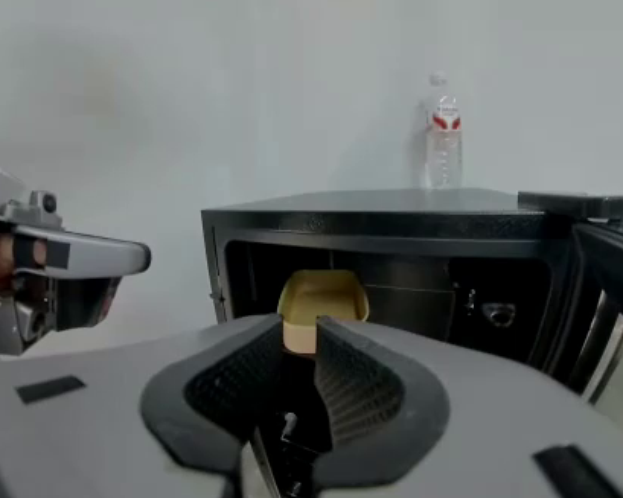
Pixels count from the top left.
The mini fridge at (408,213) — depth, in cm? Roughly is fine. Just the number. 17
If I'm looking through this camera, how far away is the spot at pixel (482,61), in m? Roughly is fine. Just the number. 0.31
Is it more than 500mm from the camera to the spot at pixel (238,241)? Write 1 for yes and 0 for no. 0
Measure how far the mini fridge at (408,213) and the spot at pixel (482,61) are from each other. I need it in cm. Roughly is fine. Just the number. 46
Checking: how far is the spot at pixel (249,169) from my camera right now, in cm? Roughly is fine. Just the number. 68
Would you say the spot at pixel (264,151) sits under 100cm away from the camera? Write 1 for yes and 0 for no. 1
